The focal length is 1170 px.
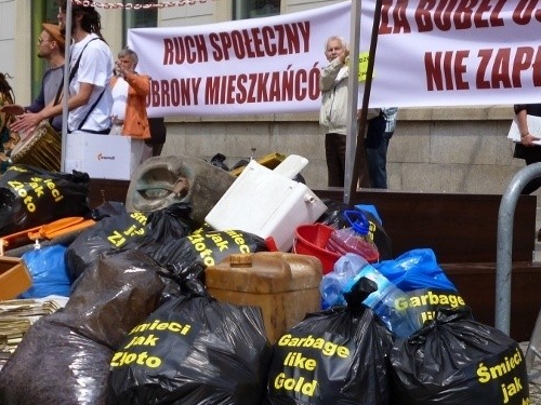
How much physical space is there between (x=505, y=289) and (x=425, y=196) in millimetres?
1437

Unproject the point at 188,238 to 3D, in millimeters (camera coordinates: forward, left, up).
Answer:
(5439, 379, -166)

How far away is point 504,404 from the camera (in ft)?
13.3

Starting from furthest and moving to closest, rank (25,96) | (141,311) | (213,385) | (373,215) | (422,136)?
(25,96) > (422,136) > (373,215) > (141,311) > (213,385)

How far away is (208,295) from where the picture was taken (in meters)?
4.61

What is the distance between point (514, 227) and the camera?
6.38 meters

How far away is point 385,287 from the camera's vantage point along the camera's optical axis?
4.82 metres

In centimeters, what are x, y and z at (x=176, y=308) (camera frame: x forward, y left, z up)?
(440, 35, -40)

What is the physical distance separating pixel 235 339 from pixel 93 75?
3945 mm

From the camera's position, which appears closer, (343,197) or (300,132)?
(343,197)

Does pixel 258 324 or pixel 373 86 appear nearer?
pixel 258 324

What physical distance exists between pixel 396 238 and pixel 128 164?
258 centimetres

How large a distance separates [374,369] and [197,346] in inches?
24.8

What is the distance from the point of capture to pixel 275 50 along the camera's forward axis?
7313mm

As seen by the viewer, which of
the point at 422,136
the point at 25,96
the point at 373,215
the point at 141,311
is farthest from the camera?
the point at 25,96

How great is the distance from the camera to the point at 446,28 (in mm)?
6329

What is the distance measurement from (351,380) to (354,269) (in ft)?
3.68

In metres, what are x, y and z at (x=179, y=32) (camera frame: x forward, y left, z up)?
(8.23, 0.64, 1.19)

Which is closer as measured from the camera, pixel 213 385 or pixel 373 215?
pixel 213 385

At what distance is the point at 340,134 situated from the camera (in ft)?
31.5

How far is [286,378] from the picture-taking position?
4.11 m

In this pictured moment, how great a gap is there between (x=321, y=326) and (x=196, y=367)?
19.5 inches

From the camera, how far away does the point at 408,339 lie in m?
4.29
